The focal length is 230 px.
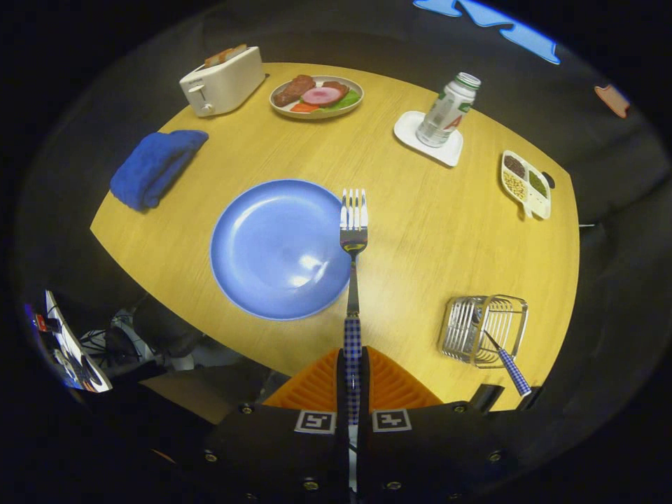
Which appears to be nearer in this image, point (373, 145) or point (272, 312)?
point (272, 312)

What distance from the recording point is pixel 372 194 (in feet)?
1.150

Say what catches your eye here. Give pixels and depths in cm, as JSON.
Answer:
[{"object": "table", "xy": [420, 231], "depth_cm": 33.6}]

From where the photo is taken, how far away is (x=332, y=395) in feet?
0.269

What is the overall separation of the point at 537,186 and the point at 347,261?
49.1 centimetres

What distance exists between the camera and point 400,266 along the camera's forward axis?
318mm

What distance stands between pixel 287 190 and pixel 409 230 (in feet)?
0.644

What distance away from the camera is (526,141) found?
423 millimetres

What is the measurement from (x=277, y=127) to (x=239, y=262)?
312mm

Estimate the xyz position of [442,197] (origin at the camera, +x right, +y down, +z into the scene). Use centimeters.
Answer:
(18.1, -11.1, 35.6)

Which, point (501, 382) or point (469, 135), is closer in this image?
point (501, 382)

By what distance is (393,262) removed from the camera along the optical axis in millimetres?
320

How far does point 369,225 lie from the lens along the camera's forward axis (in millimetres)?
336

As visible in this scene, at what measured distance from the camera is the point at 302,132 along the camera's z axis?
0.381 metres

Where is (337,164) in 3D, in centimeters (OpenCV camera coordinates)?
(0.1, -17.1, 36.3)

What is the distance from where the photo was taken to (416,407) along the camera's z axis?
0.222ft

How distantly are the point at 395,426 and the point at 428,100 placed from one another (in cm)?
68.2

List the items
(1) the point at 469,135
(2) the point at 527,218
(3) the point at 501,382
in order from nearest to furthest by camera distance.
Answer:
(3) the point at 501,382, (2) the point at 527,218, (1) the point at 469,135
